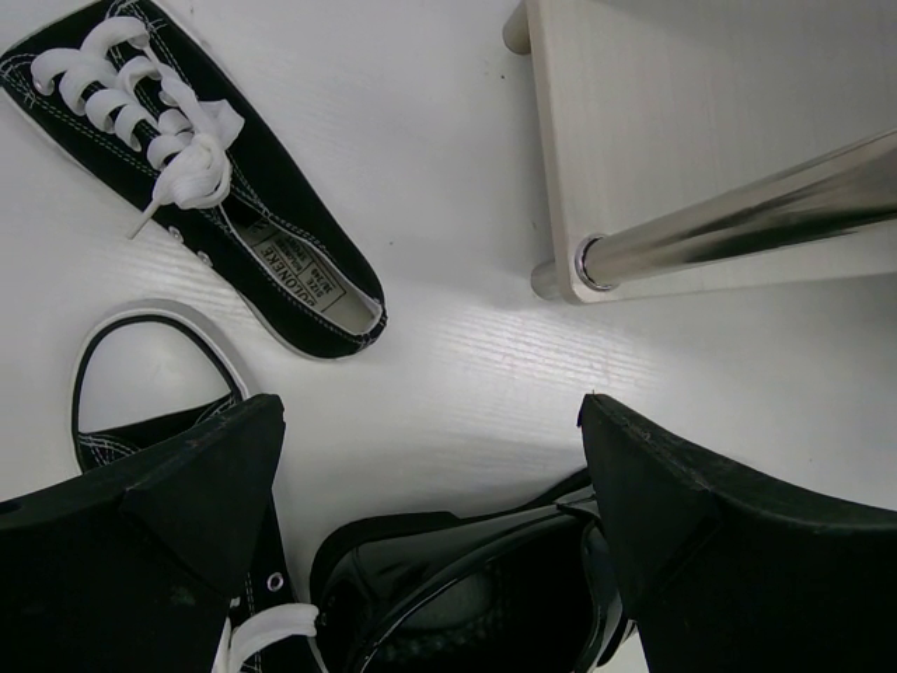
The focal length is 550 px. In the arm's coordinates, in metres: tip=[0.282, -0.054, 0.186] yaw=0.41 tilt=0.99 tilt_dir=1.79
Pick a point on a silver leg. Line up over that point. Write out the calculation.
Silver leg: at (519, 24)
Going straight down, the gripper lands at: (359, 393)
Error right in the image ≈ 0.090 m
Error up in the image ≈ 0.217 m
Image right, in the arm's axes = (cos(yaw), sin(yaw)) = (cos(0.41), sin(0.41)) = (0.917, 0.399)
Image up, in the arm's axes = (-sin(yaw), cos(yaw)) = (-0.399, 0.917)
Move = error right × image right + error up × image up = 0.090 × (0.917, 0.399) + 0.217 × (-0.399, 0.917) = (-0.004, 0.235) m
Goal = tip + move = (0.282, -0.054) + (-0.004, 0.235) = (0.278, 0.181) m
Distance to move = √((-0.004)² + 0.235²) = 0.235 m
Lined up to begin with (within 0.02 m)? 0.235 ≥ 0.02, so no
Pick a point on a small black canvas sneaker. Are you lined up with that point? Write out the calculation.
Small black canvas sneaker: at (114, 80)
Going straight down, the gripper lands at: (359, 393)
Error right in the image ≈ -0.114 m
Error up in the image ≈ 0.139 m
Image right, in the arm's axes = (cos(yaw), sin(yaw)) = (cos(0.41), sin(0.41)) = (0.917, 0.399)
Image up, in the arm's axes = (-sin(yaw), cos(yaw)) = (-0.399, 0.917)
Move = error right × image right + error up × image up = -0.114 × (0.917, 0.399) + 0.139 × (-0.399, 0.917) = (-0.160, 0.082) m
Goal = tip + move = (0.282, -0.054) + (-0.160, 0.082) = (0.122, 0.028) m
Distance to move = √((-0.160)² + 0.082²) = 0.180 m
Lined up (within 0.02 m)? 0.180 ≥ 0.02, so no
